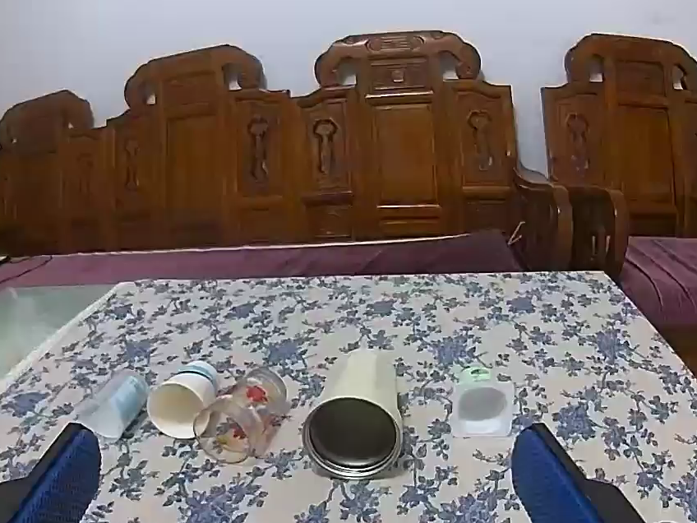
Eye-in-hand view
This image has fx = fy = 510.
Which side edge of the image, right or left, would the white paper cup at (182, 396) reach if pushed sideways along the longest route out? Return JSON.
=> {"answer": "right"}
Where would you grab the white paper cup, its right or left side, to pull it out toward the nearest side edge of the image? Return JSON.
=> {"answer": "left"}
